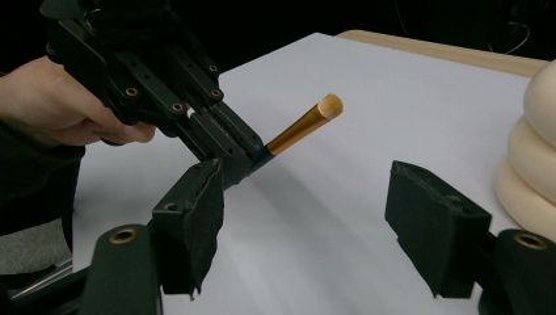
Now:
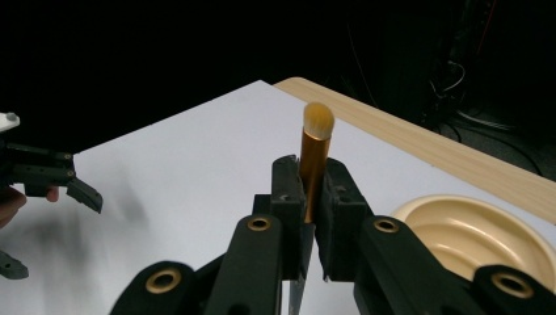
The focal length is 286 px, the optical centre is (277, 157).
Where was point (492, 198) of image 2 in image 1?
out of view
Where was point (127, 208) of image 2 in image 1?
hidden
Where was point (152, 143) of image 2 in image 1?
hidden
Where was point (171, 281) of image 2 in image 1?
on the gripper
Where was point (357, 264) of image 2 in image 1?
on the gripper
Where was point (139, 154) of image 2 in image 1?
hidden
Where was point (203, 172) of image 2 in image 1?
[275, 107]
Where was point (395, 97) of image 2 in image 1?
hidden
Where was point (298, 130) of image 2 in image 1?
[368, 66]
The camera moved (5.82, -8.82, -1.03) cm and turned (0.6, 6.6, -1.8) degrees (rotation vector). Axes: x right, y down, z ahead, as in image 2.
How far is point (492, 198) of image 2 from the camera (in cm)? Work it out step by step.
In image 1: out of view, so can't triangulate
Depth ≈ 31.6 cm
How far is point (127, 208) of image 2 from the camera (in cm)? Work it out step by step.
In image 1: hidden, so can't triangulate
Depth ≈ 37.0 cm
